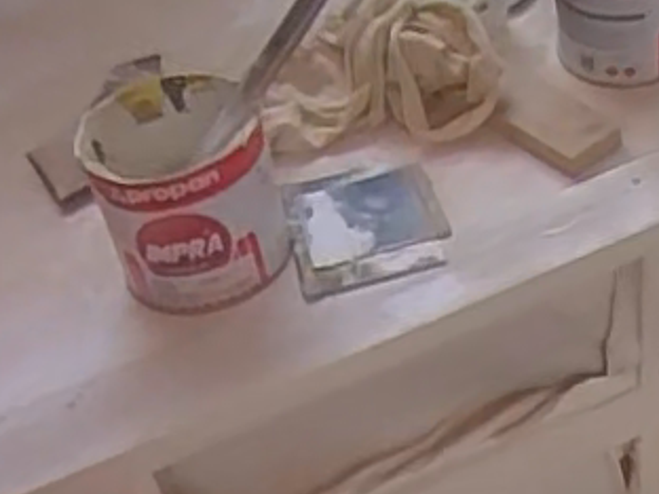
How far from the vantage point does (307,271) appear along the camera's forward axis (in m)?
0.75

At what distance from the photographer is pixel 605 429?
0.90m

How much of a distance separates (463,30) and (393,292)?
21.9 centimetres

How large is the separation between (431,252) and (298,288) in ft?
0.28

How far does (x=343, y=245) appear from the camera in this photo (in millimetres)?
779

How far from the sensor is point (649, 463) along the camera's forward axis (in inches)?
38.04

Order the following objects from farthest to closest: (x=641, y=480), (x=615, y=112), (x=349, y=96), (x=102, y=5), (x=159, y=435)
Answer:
(x=102, y=5), (x=641, y=480), (x=349, y=96), (x=615, y=112), (x=159, y=435)

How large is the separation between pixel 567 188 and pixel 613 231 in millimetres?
52

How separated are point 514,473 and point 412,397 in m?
0.19

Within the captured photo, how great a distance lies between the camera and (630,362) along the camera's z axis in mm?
832

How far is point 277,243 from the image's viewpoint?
0.77 metres

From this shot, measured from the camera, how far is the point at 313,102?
87.8 centimetres

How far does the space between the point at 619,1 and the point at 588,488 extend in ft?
1.35

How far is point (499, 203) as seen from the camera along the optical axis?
0.77 metres

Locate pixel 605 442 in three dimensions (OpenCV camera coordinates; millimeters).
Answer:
(217, 155, 913)

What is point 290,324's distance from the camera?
72.6 cm

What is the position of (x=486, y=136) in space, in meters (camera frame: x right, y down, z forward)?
(0.110, -0.078, 0.816)

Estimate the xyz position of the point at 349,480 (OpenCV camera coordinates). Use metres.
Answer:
(0.015, 0.160, 0.823)

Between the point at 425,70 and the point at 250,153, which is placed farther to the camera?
the point at 425,70

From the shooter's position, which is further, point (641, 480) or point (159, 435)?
point (641, 480)

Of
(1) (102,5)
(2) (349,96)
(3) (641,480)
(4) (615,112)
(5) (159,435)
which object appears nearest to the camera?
(5) (159,435)

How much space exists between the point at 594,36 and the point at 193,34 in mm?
377

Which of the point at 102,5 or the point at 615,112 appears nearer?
the point at 615,112
